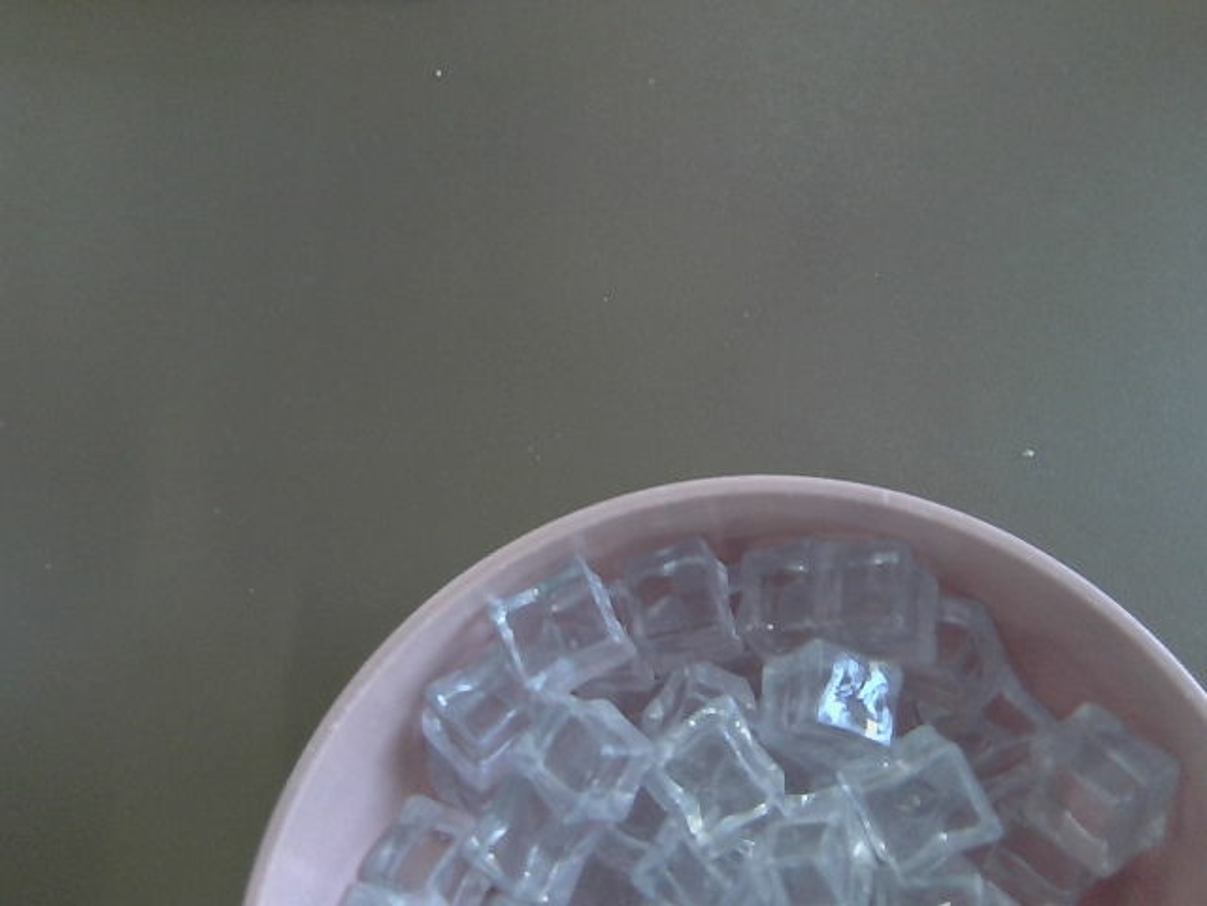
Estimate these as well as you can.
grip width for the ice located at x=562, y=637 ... 25 mm
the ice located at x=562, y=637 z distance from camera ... 198 mm
